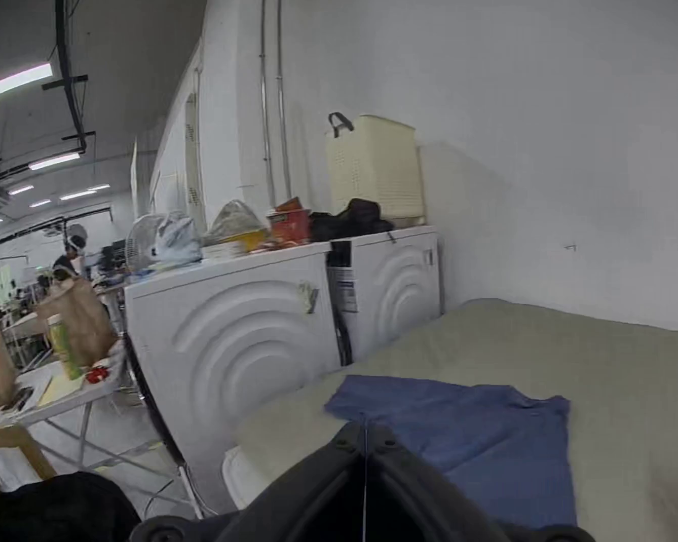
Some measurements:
Operator: Is the distance from the camera to point (230, 138) greater than the distance to point (459, 168)?
Robot: yes
Operator: the depth at point (184, 380)? A rough figure will do. Say it as you would aloud.
Robot: twenty-three inches
Operator: Camera distance of point (386, 217)? A rough figure will do. Say it as you would aloud.
Robot: forty-five inches
Operator: Could you estimate how far point (582, 200) is from the camera? A rough figure will do. Say it as you would aloud.
Robot: thirty-three inches
Operator: How far away does point (543, 137) sit from the point where this was shot? A rough figure will do. Say it as you would aloud.
Robot: thirty-six inches
Operator: How far is point (582, 214) from where the picture was taken? A rough figure will do. Say it as you would aloud.
Robot: thirty-three inches
Operator: Please determine how far apart point (386, 217) and point (543, 137) are. A rough figure will do. Say it as you would aloud.
Robot: thirty inches
